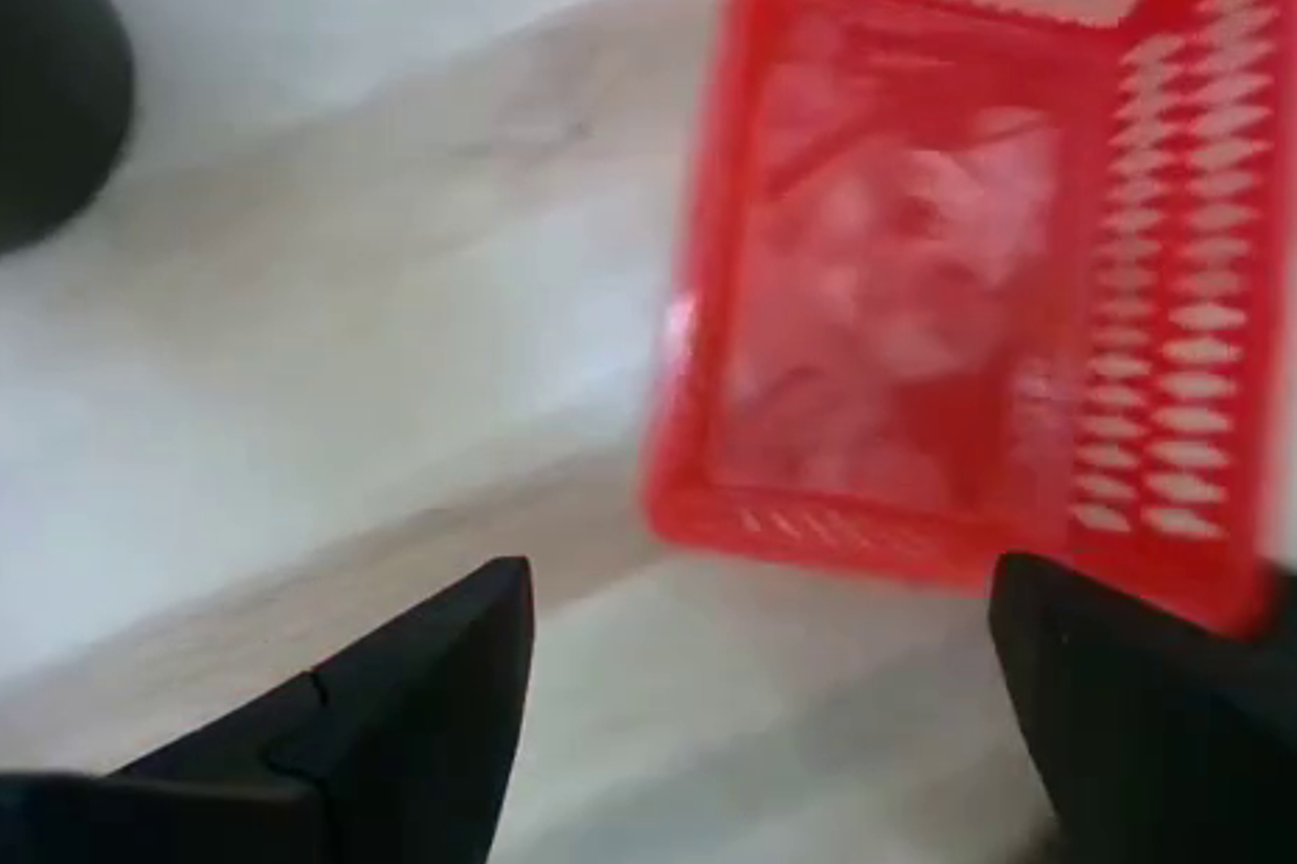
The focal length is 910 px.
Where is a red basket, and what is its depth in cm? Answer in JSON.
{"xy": [979, 328], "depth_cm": 22.1}
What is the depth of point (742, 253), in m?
0.218
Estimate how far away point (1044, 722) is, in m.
0.094
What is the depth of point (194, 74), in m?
0.214
